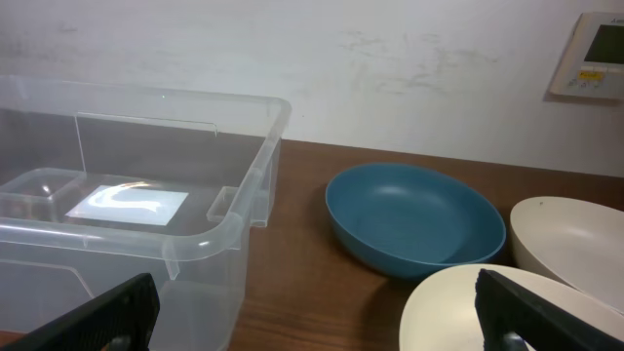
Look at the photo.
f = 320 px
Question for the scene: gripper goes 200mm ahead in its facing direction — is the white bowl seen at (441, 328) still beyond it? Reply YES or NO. NO
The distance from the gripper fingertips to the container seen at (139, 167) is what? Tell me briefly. Close to 432mm.
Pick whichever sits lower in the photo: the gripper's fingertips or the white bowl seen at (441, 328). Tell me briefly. In the photo, the white bowl seen at (441, 328) appears lower than the gripper's fingertips.
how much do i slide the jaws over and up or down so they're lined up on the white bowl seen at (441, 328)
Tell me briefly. 109mm to the right and 153mm down.
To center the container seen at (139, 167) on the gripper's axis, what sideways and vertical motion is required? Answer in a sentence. It's 244mm to the left and 106mm down.
